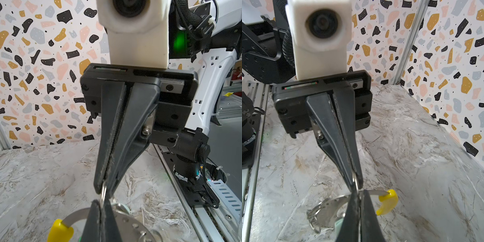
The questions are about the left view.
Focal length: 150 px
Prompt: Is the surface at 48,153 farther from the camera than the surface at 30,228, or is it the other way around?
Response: the surface at 48,153

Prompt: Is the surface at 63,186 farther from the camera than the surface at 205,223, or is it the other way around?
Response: the surface at 63,186

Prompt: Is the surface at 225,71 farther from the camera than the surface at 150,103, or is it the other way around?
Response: the surface at 225,71

